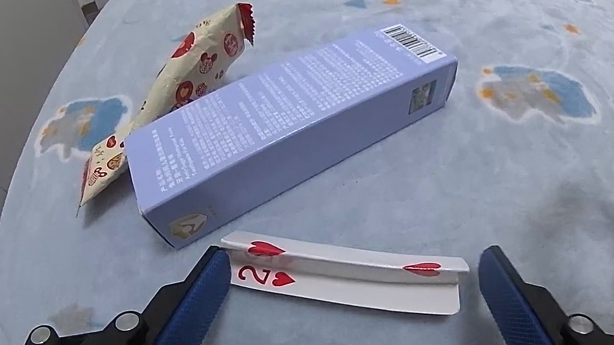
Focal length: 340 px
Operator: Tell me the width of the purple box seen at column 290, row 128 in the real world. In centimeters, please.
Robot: 5.2 cm
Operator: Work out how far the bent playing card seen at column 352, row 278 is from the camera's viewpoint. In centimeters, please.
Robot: 11.7 cm
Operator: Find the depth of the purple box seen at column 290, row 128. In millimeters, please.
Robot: 123 mm
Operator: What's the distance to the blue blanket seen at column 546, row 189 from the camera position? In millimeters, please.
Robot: 144 mm
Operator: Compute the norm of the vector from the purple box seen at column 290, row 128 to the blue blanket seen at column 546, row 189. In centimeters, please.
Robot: 11.9 cm
